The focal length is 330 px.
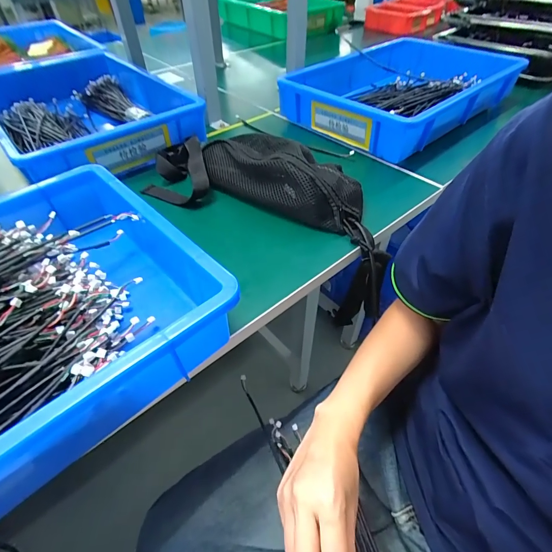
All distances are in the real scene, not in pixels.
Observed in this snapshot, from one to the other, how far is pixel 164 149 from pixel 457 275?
47.9 cm

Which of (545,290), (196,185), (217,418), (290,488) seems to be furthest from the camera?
(217,418)

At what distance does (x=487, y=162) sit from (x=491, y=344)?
5.51 inches

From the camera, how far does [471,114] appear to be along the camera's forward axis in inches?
24.27

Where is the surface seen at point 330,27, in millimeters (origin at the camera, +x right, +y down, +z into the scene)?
(202, -918, 1205)

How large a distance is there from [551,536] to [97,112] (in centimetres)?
96.0

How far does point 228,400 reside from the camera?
41.19 inches

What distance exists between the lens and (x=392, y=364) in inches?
13.61

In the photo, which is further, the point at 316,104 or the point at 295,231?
the point at 316,104

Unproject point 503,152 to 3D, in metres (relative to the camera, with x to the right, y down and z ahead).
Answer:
(0.157, -0.086, 0.225)

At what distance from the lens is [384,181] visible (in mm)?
506

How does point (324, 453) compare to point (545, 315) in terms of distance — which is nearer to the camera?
point (545, 315)

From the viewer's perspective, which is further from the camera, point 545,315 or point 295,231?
point 295,231

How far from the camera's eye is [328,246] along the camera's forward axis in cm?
40.5

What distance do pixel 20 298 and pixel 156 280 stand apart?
12.3cm

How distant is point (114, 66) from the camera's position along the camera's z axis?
0.816 metres

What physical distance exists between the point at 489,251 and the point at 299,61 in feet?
3.133

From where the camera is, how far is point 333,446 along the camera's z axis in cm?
28.4

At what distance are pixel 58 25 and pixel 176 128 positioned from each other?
105.2cm

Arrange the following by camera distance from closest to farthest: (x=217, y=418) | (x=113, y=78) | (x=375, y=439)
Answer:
1. (x=375, y=439)
2. (x=113, y=78)
3. (x=217, y=418)

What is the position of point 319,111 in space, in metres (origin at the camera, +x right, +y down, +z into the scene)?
(0.076, -0.286, 0.567)

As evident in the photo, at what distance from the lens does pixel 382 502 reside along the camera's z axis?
406 millimetres

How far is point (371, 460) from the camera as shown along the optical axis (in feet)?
1.285
